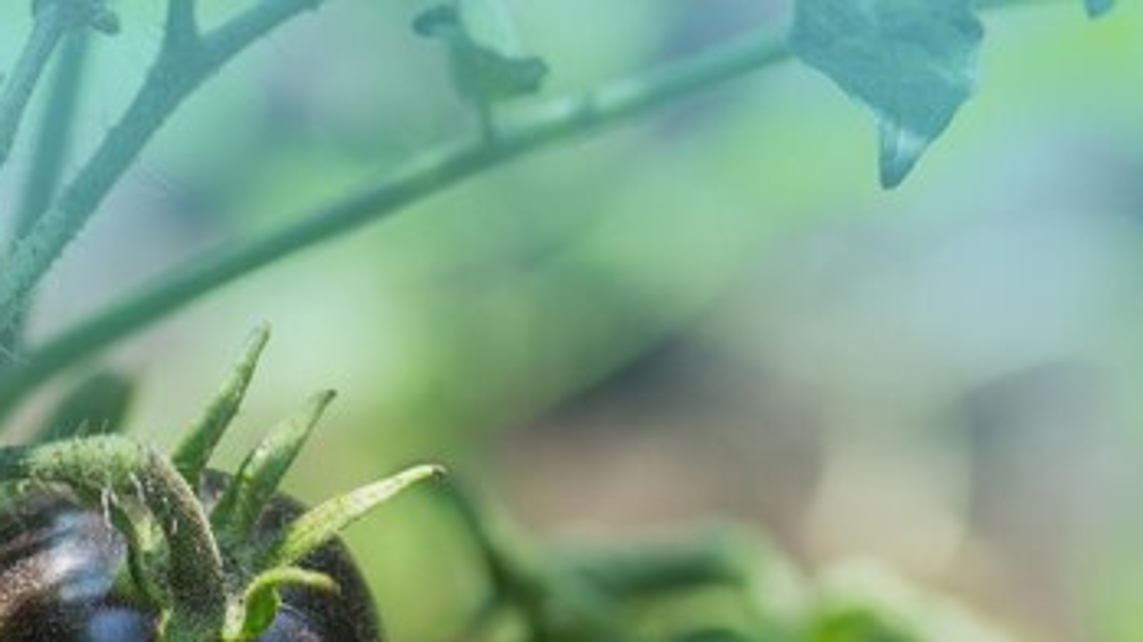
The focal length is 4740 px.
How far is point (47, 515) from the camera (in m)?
0.426
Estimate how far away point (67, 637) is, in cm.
41.9
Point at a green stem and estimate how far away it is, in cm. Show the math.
Location: (404, 194)
Edge pixels: (11, 378), (784, 31)
Size in pixels = sqrt((784 - 11)^2 + (378 - 31)^2) = 847 px
Real size: about 8.7 cm
Distance from the camera = focal length * real size / size in pixels = 4740 * 8.7 / 847 = 48.7 cm
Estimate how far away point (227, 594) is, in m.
0.416
